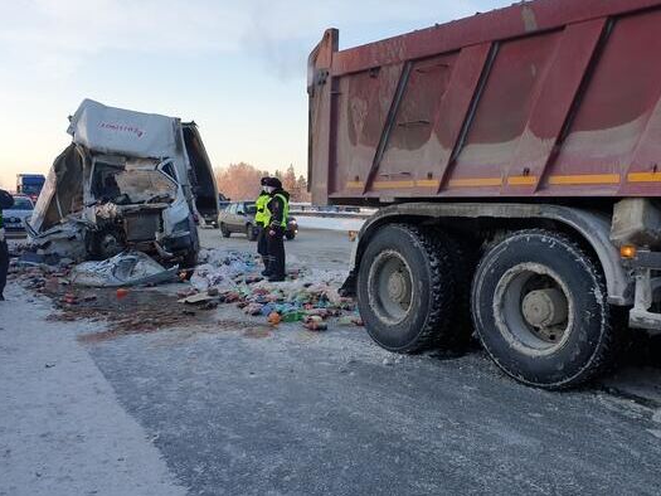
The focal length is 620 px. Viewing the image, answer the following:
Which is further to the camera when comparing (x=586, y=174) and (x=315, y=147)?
(x=315, y=147)

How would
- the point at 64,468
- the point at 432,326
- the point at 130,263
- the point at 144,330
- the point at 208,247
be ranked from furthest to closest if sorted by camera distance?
1. the point at 208,247
2. the point at 130,263
3. the point at 144,330
4. the point at 432,326
5. the point at 64,468

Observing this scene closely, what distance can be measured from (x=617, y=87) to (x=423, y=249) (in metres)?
1.91

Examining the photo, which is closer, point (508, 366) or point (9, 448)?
point (9, 448)

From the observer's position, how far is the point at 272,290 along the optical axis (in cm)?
803

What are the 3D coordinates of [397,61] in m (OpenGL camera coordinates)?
(0.57, 1.59, -5.22)

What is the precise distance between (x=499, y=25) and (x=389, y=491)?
10.7ft

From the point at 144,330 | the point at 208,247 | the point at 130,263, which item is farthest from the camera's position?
the point at 208,247

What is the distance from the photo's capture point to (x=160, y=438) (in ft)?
11.2

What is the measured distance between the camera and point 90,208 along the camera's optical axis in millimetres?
11445

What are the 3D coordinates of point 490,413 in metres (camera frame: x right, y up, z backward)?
(0.97, -1.01, -3.72)

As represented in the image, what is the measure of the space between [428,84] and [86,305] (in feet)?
17.1

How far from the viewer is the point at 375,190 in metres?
5.57

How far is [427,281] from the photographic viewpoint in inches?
193

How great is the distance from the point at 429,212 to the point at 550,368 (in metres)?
1.57

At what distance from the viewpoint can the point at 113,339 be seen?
19.5 ft

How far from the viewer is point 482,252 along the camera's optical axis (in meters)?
5.04

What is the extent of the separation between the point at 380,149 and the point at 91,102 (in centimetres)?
769

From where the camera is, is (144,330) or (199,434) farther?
(144,330)

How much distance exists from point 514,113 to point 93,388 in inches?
138

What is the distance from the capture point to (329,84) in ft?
19.8

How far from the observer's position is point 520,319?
14.3 ft

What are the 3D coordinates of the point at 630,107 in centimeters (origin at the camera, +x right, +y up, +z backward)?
(178, 84, -360)
